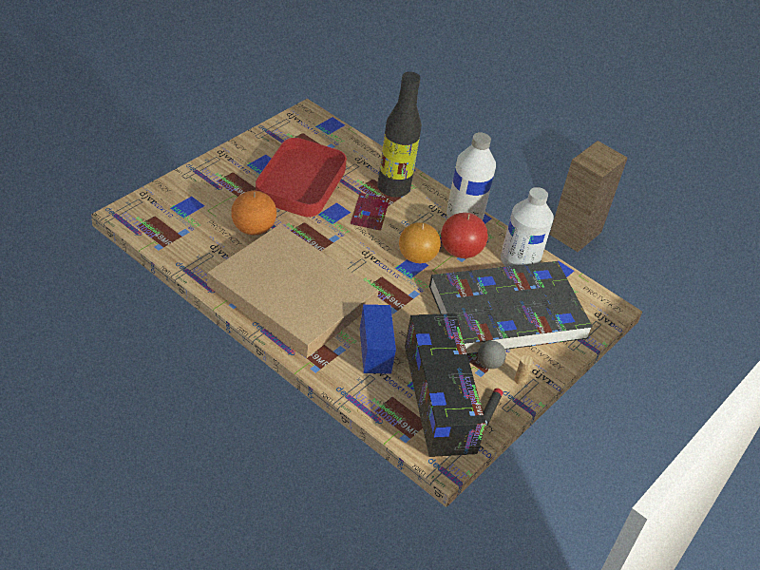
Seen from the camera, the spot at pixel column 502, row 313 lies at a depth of 165 cm.
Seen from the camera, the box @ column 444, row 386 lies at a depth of 147 cm.
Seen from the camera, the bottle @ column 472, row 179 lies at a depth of 176 cm.
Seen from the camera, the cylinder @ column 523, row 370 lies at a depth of 156 cm.
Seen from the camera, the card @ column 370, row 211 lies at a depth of 183 cm.
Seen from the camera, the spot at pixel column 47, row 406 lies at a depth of 260 cm.
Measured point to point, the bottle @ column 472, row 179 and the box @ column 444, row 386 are 43 cm apart.
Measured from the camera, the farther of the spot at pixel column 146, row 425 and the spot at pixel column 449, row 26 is the spot at pixel column 449, row 26.
